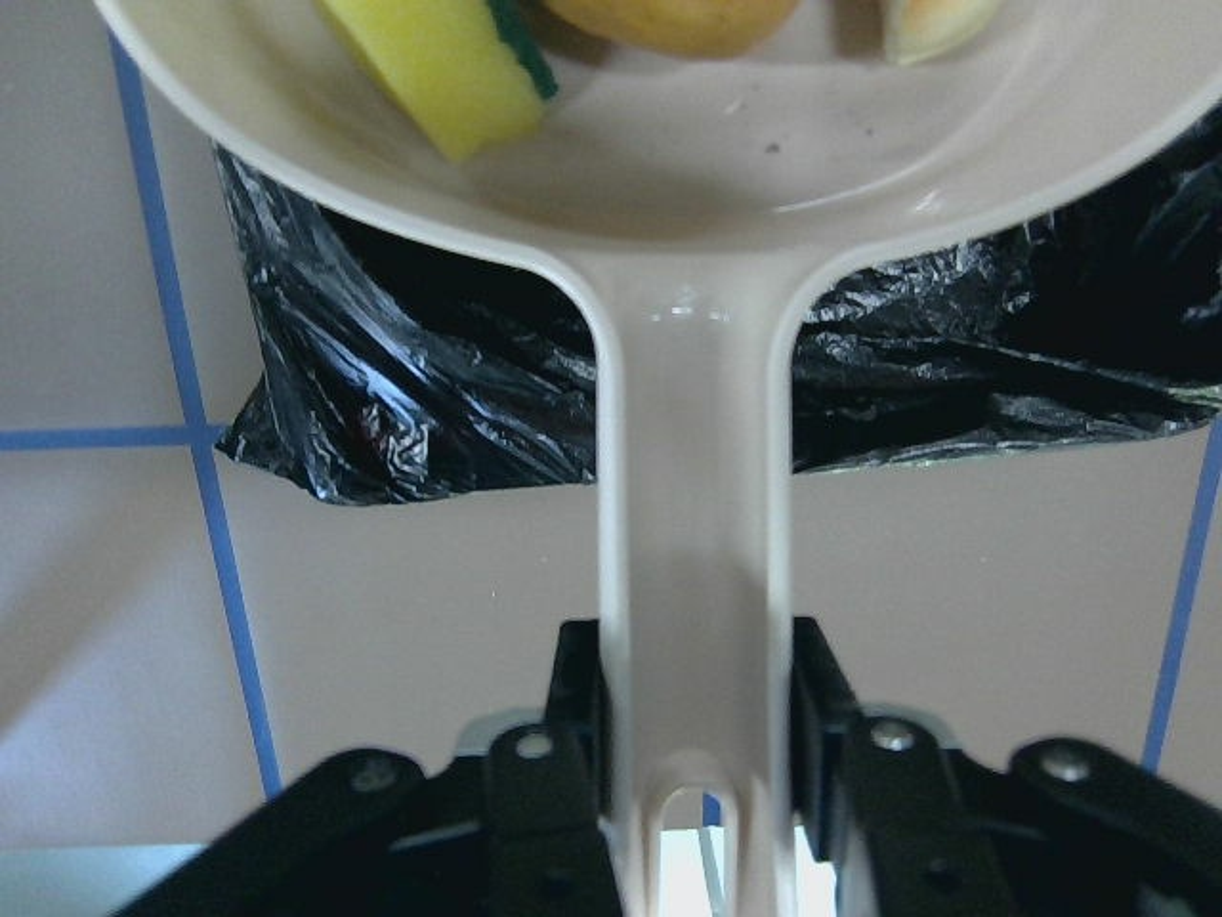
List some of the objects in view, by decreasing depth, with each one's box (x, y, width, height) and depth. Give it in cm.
black plastic bag: [218, 107, 1004, 397]; 31.0 cm
yellow sponge: [317, 0, 239, 160]; 18.1 cm

